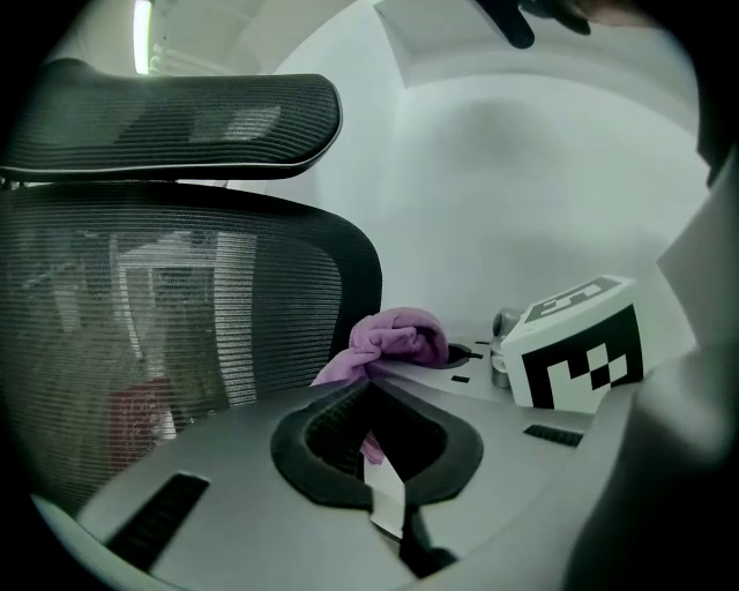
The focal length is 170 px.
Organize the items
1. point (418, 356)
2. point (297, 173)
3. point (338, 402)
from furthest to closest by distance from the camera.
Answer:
point (418, 356) → point (297, 173) → point (338, 402)

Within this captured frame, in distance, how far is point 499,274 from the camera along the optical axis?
0.21m

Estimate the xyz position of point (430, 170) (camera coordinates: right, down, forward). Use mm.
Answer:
(103, -204, 244)

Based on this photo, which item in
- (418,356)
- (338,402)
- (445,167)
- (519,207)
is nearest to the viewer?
(338,402)

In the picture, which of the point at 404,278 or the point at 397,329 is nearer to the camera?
the point at 397,329

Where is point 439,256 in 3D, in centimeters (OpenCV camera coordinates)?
(10.9, -5.5, 25.1)

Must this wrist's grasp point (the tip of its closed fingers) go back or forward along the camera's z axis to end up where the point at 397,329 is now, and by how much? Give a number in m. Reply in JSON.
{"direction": "forward", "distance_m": 0.030}

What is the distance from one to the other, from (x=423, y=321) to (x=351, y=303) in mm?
81

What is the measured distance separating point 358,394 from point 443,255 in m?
0.23

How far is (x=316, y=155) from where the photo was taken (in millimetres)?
110

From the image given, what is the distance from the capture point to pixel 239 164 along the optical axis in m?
0.09

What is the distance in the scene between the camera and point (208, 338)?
0.12 m

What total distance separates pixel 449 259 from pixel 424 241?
0.05m

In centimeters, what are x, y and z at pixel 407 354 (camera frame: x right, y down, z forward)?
(3.4, 5.4, 14.3)

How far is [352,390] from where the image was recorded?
86mm

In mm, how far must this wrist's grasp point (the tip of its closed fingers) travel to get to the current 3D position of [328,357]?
85

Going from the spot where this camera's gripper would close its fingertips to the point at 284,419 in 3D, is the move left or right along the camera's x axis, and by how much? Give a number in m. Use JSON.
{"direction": "left", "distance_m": 0.041}

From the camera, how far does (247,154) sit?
90mm

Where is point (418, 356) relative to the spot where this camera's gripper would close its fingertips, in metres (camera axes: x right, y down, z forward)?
(0.036, 0.002, 0.033)

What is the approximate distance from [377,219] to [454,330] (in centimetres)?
22.5

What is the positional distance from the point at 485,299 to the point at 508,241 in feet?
0.29

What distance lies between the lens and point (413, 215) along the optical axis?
268mm

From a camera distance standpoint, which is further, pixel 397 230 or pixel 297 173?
pixel 397 230

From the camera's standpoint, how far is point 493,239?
0.680ft

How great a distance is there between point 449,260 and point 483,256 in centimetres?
4.9

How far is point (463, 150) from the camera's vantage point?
20.9 cm

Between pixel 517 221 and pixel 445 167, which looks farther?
pixel 445 167
